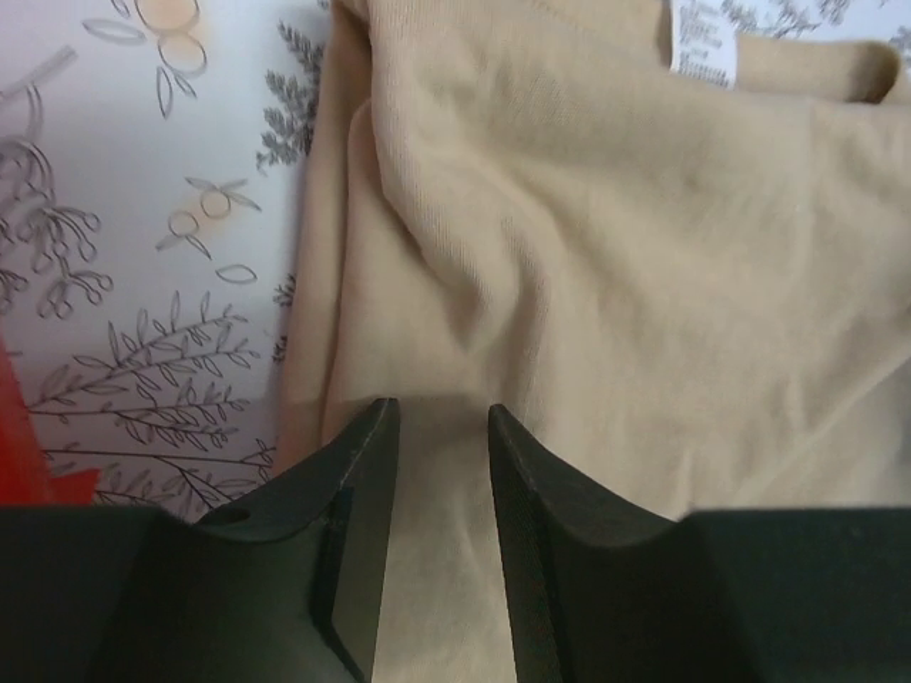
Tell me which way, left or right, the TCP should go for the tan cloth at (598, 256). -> Right
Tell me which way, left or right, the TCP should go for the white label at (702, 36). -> Right
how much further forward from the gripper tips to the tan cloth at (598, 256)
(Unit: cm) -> Approximately 5.3 cm
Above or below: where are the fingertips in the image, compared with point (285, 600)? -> Above
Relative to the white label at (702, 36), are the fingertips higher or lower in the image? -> Lower
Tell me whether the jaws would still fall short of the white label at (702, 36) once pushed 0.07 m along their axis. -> Yep
